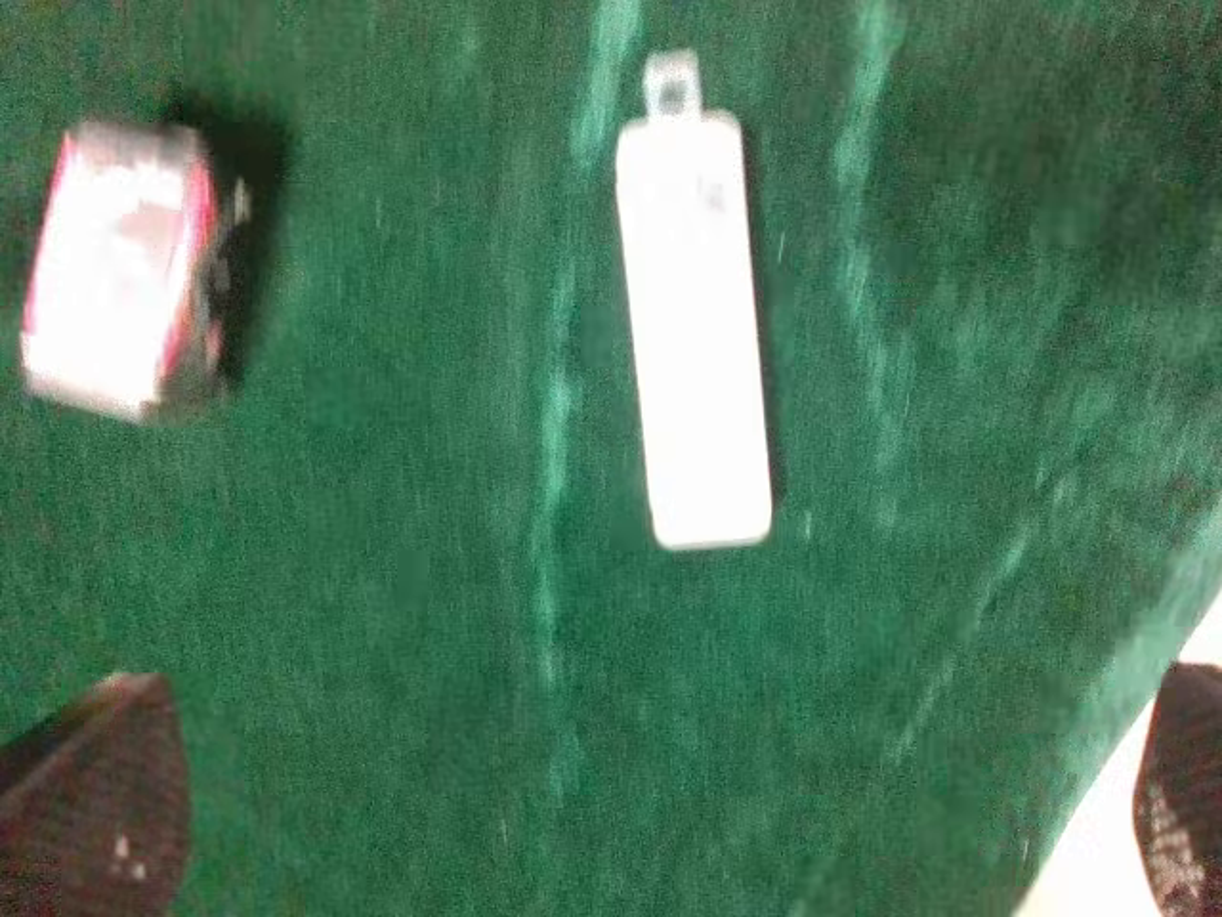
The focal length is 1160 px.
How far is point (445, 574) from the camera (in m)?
0.37
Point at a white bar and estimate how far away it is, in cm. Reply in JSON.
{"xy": [697, 329], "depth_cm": 35.2}
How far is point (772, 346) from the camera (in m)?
0.36
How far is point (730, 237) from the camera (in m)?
0.35
